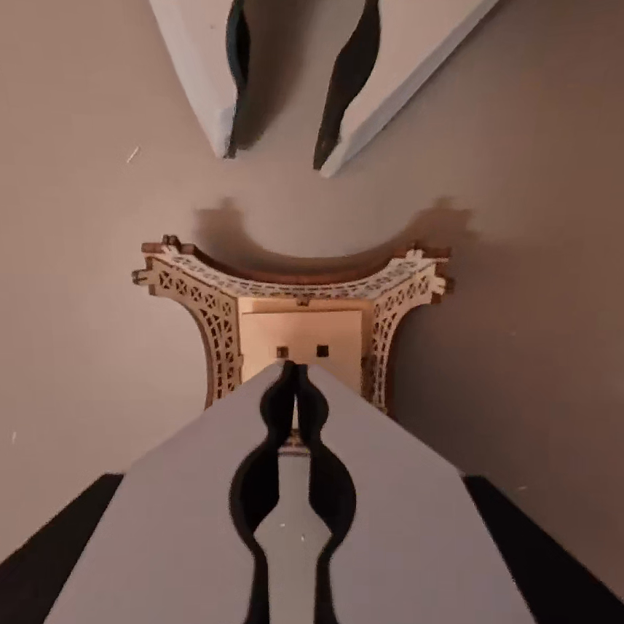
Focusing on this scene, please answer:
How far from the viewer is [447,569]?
7.5 centimetres

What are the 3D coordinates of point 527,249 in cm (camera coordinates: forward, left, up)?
(15.9, -5.5, 1.4)

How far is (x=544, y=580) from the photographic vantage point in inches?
2.92

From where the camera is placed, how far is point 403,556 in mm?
77

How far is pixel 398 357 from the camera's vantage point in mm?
168

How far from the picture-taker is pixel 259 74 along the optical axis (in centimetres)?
15.5

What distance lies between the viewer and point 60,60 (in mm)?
158

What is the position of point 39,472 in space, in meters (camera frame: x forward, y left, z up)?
(0.186, 0.091, -0.055)

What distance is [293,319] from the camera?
0.508 feet

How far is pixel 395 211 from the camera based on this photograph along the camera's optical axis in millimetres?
160

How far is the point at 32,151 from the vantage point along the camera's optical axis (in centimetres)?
16.3

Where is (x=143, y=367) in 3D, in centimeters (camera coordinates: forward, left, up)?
(17.5, 5.1, -1.8)
